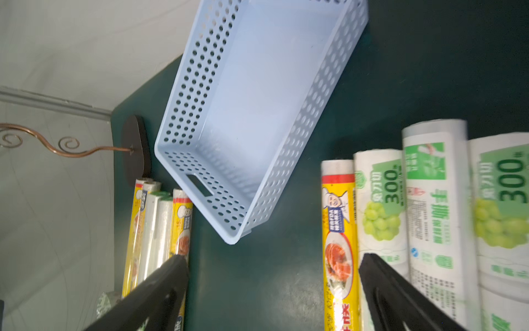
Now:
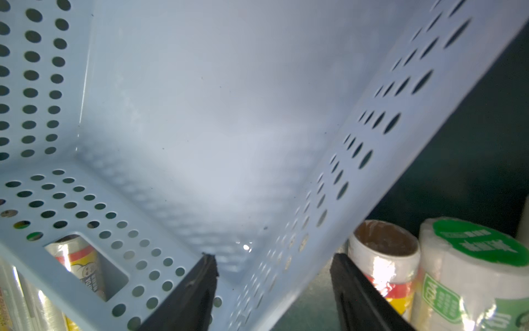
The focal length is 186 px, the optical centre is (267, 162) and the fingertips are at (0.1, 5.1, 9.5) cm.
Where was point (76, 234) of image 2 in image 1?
[194, 174]
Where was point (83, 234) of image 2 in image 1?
[197, 175]
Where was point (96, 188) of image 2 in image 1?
[202, 162]
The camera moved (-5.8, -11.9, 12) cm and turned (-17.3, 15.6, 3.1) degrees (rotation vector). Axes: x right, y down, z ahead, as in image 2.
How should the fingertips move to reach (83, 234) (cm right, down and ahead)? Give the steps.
In image 1: (197, 175)
Lens distortion: small
With the camera's turn undone = (197, 175) rotated by (17.3, -15.6, -3.1) degrees = (127, 121)
Disparity in y = 121 - 234 = -113 px
Pixels from centre = 121 - 162 = -41 px
Depth = (focal length · move down - pixels from centre · move ahead) / disparity = (186 · (-11.9) - (-41) · 12) / (-113) = (-2213.4 - (-492)) / (-113) = -1721.4 / (-113) = 15.2 cm
Right of the camera ≈ -15.1 cm
Down from the camera ≈ 5.5 cm
From the fingertips = (right, down, depth) - fingertips = (-15.1, 5.5, 15.2) - (0.1, 5.1, 9.5) = (-15.2, 0.4, 5.7) cm
Is that point where the fingertips would close? no
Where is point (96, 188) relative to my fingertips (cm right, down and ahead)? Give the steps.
In image 1: (202, 162)
Lens distortion: small
With the camera's turn undone = (202, 162) rotated by (17.3, -15.6, -3.1) degrees = (130, 105)
Disparity in y = 105 - 188 = -83 px
Pixels from centre = 105 - 162 = -57 px
Depth = (focal length · move down - pixels from centre · move ahead) / disparity = (186 · (-11.9) - (-57) · 12) / (-83) = (-2213.4 - (-684)) / (-83) = -1529.4 / (-83) = 18.4 cm
Right of the camera ≈ -17.0 cm
Down from the camera ≈ 2.4 cm
From the fingertips = (right, down, depth) - fingertips = (-17.0, 2.4, 18.4) - (0.1, 5.1, 9.5) = (-17.1, -2.7, 8.9) cm
Is that point where the fingertips would close? no
